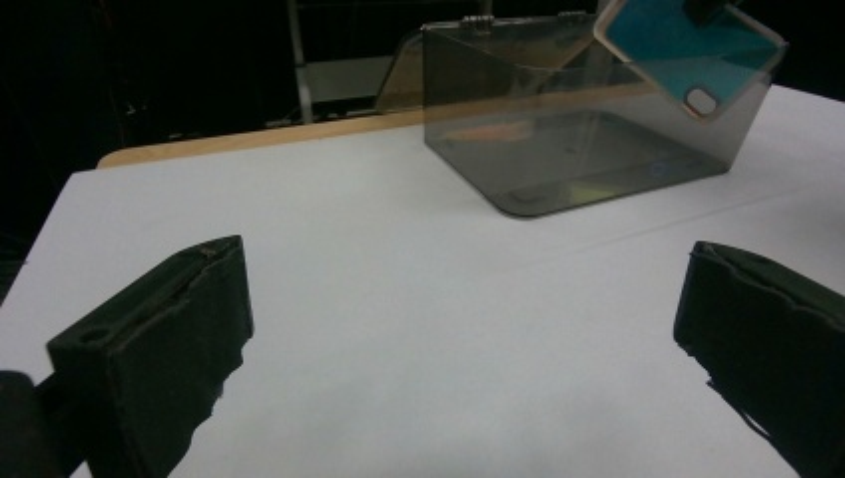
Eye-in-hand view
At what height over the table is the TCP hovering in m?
0.089
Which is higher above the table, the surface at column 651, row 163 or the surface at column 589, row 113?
surface at column 589, row 113
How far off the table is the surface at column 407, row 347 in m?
0.000
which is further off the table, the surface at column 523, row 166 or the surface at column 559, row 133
surface at column 559, row 133
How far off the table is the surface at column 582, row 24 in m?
0.090
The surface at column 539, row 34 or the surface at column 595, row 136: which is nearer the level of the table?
surface at column 595, row 136
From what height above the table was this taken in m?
0.160
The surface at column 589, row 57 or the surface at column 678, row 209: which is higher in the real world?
surface at column 589, row 57
